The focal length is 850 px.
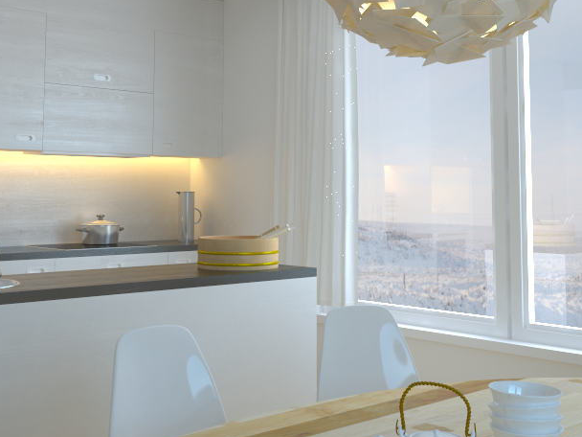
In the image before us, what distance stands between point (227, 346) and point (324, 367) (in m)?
0.80

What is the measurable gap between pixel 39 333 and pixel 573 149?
2683mm

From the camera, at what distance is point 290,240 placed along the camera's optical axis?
5463 millimetres

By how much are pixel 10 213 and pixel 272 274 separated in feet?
7.89

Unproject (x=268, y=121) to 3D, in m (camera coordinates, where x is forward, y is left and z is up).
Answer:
(5.74, 0.15, 0.66)

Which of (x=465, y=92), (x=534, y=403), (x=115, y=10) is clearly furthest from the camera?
(x=115, y=10)

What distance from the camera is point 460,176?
4717 millimetres

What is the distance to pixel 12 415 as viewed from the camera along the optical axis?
2.99 meters

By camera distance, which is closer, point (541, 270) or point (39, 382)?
point (39, 382)

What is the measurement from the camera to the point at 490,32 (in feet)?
5.85

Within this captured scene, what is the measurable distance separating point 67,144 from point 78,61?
53cm

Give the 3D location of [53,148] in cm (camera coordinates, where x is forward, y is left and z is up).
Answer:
(521, 147, 43)

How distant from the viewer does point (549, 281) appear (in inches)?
171

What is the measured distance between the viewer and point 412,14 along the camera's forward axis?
5.66ft

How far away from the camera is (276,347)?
381 centimetres

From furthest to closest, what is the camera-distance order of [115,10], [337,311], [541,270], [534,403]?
1. [115,10]
2. [541,270]
3. [337,311]
4. [534,403]

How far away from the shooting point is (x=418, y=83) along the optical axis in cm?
491

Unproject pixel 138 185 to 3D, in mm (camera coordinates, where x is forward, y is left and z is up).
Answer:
(6092, 1097, 239)

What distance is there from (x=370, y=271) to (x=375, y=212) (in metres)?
0.36

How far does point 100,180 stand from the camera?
5.88 metres

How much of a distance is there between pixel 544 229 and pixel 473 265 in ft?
1.58

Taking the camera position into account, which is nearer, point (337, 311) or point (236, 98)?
point (337, 311)
